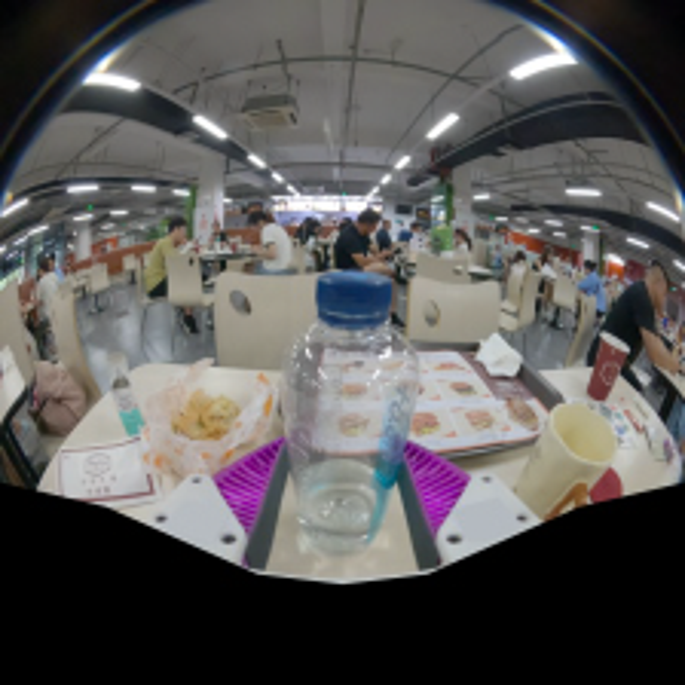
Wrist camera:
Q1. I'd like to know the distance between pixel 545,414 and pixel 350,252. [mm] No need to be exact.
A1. About 2322 mm apart.

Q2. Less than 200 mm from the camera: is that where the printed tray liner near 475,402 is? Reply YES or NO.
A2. NO

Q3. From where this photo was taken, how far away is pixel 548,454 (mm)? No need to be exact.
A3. It's roughly 150 mm from the lens.

